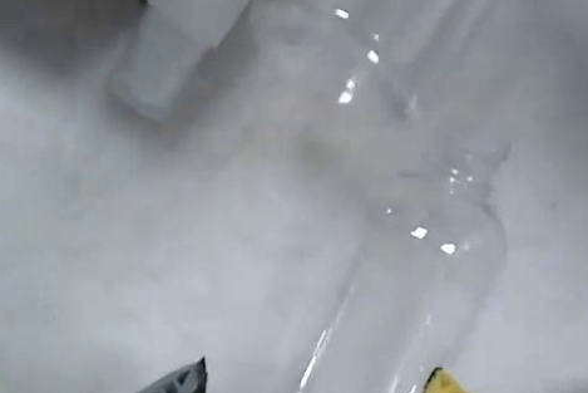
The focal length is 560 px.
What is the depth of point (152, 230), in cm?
17.7
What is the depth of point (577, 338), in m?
0.17
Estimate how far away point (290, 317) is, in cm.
18.2
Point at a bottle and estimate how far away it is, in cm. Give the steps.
Pixel: (430, 255)
Endpoints: (336, 310), (444, 364)
Size in pixels = √((444 − 336)² + (364 − 310)²) = 121 px
True size ≈ 3.9 cm
Distance from the camera = focal length × true size ÷ size in pixels = 560 × 3.9 ÷ 121 = 18.0 cm
